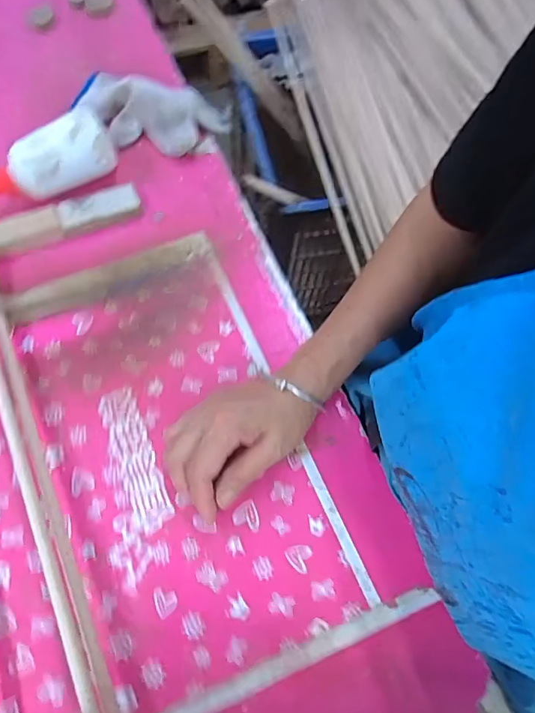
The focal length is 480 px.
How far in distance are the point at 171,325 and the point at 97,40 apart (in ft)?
1.31

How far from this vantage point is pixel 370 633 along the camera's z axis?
0.36m

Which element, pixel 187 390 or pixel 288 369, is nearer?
pixel 288 369

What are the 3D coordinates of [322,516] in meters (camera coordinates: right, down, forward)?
(0.046, 0.135, 0.397)

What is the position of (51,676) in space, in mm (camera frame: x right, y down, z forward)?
(-162, 239, 338)

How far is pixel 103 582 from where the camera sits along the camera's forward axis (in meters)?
0.37

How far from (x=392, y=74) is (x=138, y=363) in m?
0.79

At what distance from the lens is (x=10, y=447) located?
15.70 inches

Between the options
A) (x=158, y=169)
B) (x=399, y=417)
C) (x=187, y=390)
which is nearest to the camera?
(x=399, y=417)

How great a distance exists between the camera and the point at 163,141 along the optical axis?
21.06 inches

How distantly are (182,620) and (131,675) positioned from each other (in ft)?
0.17

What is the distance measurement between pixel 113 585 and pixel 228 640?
100mm

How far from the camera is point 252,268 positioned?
1.607 feet

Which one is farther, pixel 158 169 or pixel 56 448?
pixel 158 169

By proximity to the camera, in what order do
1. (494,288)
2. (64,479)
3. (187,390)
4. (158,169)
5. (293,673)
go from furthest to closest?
(158,169) → (187,390) → (64,479) → (293,673) → (494,288)

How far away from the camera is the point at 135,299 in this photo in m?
0.47

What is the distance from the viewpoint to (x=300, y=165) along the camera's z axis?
3.613 feet

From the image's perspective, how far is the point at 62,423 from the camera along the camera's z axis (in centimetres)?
41.3

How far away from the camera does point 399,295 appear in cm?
39.1

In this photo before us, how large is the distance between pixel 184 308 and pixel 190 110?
242 mm

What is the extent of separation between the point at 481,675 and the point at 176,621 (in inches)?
9.26

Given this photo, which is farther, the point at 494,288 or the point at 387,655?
the point at 387,655

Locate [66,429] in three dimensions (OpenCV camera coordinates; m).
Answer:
(-0.177, 0.064, 0.411)
